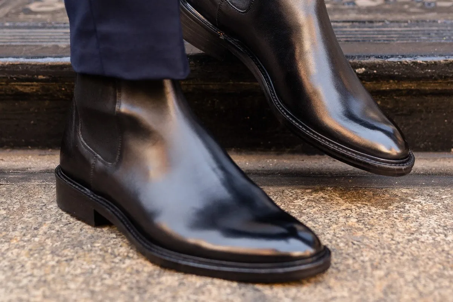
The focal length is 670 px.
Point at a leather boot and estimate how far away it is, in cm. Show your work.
Pixel: (173, 188)
Edges: (71, 115), (307, 276)
Size in the image = √((307 - 71)² + (276 - 115)²) = 286 px
Real size ≈ 27.2 cm
Depth = focal length · real size / size in the image = 670 · 27.2 / 286 = 63.7 cm
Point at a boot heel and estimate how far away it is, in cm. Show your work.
Pixel: (77, 202)
Edges: (55, 175), (103, 225)
Size in the image = √((103 - 55)² + (225 - 175)²) = 69 px
Real size ≈ 7.3 cm
Depth = focal length · real size / size in the image = 670 · 7.3 / 69 = 70.9 cm
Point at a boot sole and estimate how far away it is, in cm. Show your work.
Pixel: (170, 258)
Edges: (57, 202), (324, 270)
Size in the image = √((324 - 57)² + (270 - 202)²) = 276 px
Real size ≈ 25.2 cm
Depth = focal length · real size / size in the image = 670 · 25.2 / 276 = 61.2 cm
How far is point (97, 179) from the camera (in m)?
0.677
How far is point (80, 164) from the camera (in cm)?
69.7
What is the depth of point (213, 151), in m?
0.652
